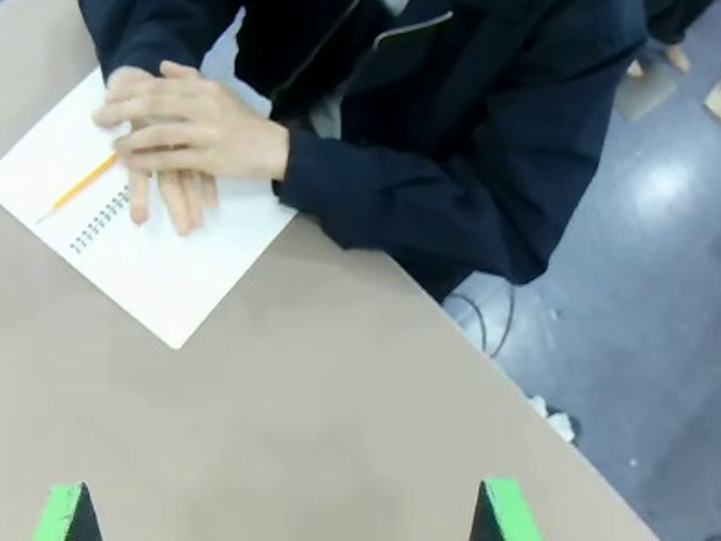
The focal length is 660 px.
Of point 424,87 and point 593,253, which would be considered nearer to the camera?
point 424,87

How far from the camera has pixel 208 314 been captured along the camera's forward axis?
0.58 m

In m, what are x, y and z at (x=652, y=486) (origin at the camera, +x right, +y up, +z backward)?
(0.709, -0.507, -1.448)

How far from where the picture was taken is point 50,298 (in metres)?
0.57

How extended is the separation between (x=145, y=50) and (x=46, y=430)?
356mm

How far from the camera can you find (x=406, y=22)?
57.3cm

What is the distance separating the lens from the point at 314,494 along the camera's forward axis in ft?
1.74

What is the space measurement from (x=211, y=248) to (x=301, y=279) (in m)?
0.09

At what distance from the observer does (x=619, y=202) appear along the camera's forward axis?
1729mm

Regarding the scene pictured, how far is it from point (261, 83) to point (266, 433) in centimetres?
44.4

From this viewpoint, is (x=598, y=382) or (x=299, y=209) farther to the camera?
(x=598, y=382)

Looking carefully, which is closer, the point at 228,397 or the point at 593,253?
the point at 228,397

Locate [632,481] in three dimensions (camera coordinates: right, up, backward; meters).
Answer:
(0.652, -0.489, -1.448)

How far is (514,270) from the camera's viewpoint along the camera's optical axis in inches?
23.85

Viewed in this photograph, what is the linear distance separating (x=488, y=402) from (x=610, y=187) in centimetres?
134.1

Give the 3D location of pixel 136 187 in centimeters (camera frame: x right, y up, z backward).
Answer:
(-18.1, 7.0, -52.2)

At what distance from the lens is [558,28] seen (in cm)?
49.7

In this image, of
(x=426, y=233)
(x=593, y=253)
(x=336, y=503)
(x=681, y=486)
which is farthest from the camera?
(x=593, y=253)

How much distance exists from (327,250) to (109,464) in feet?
0.89

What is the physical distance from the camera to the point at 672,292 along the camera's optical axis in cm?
165.4

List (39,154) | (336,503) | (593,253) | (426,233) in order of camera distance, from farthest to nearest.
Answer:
(593,253)
(39,154)
(426,233)
(336,503)

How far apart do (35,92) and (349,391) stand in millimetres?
457

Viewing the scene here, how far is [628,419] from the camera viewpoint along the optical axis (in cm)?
150.8
